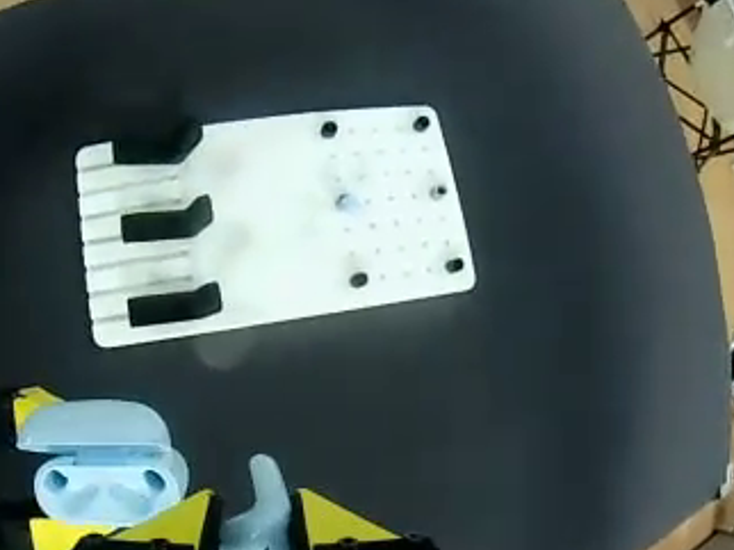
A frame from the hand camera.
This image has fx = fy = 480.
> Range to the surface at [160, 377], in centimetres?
32 centimetres
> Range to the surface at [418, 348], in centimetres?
37 centimetres
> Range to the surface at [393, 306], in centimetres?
37 centimetres
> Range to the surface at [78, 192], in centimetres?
32 centimetres
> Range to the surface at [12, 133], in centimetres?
31 centimetres
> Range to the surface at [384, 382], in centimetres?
36 centimetres
